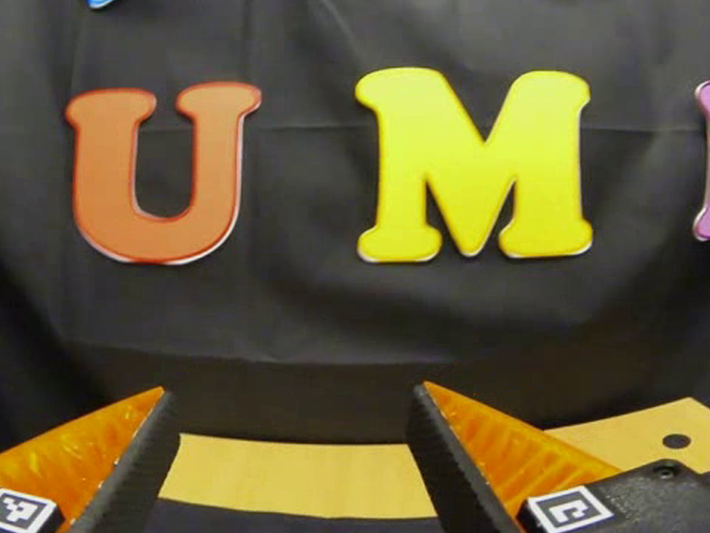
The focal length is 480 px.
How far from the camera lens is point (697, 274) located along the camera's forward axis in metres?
0.618

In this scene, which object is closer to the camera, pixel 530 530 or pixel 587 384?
pixel 530 530

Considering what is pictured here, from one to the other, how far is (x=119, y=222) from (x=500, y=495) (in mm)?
644

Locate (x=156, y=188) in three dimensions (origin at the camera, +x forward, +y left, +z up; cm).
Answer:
(60.2, 27.4, 11.7)

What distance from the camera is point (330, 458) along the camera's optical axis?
0.652 m

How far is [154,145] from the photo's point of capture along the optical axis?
1.943ft

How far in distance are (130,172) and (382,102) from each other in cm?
36.5

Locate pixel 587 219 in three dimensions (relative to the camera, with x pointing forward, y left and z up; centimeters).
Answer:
(62.5, -33.9, 6.5)

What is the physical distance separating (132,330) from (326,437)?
0.339 m

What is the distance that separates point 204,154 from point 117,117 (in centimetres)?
15.4

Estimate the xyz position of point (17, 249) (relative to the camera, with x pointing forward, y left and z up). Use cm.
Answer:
(59.6, 51.6, 1.2)

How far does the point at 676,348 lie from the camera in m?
0.652

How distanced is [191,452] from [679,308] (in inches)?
31.09

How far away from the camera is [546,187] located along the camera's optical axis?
0.609 meters

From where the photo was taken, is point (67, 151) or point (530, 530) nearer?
point (530, 530)

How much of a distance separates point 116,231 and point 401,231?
0.397 metres

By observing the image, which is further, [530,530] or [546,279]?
[546,279]

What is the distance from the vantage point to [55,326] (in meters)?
0.622

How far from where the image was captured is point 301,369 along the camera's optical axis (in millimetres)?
642

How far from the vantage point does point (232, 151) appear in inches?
23.40

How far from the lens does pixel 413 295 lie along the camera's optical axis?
2.050 ft
